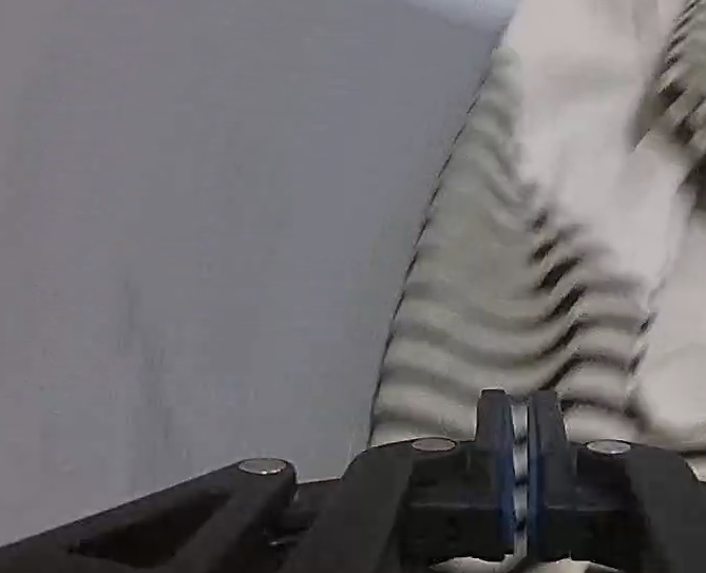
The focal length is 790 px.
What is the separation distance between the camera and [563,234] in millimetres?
307

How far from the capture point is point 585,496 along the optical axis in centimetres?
10.1

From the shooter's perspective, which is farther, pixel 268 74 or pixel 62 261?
pixel 268 74

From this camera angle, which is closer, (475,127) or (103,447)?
(103,447)

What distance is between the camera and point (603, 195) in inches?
12.47

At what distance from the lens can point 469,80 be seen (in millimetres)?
340

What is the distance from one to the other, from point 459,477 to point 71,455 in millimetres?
175

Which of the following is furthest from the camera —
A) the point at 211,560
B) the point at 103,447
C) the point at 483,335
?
the point at 483,335

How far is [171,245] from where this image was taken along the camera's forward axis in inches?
11.01

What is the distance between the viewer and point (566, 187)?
31.9 cm

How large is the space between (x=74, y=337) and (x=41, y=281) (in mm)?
24

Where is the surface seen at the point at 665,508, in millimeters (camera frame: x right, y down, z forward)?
(35, 26, 84)

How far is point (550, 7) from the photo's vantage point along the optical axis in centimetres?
37.1

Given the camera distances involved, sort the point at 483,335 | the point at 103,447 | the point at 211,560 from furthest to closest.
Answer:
the point at 483,335 > the point at 103,447 > the point at 211,560

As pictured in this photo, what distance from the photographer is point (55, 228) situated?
273 millimetres

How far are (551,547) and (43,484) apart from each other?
0.623 ft

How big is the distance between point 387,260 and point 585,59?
0.505ft

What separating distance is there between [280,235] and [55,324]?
0.089m

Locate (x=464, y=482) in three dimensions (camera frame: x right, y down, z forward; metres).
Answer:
(0.015, 0.027, 0.105)

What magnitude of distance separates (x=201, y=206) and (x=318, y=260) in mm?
48

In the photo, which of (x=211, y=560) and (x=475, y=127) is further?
(x=475, y=127)

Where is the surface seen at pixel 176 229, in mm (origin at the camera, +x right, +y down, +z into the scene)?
(-65, -20, 283)

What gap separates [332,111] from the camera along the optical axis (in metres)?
0.318
